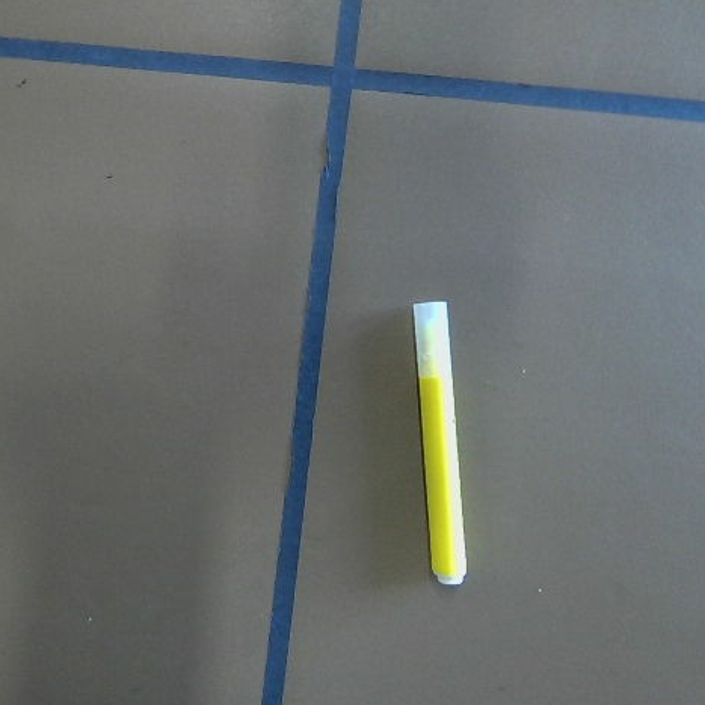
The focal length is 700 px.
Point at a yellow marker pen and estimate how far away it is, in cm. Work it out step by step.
Position in the image: (434, 361)
Opposite edges: (429, 302), (450, 585)
Apparent size = sqrt((450 - 429)**2 + (585 - 302)**2) = 284 px
Physical size ~ 13.5 cm
Distance = focal length * physical size / apparent size = 700 * 13.5 / 284 = 33.3 cm
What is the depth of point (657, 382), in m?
0.33
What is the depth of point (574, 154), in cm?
33.8
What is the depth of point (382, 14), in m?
0.34
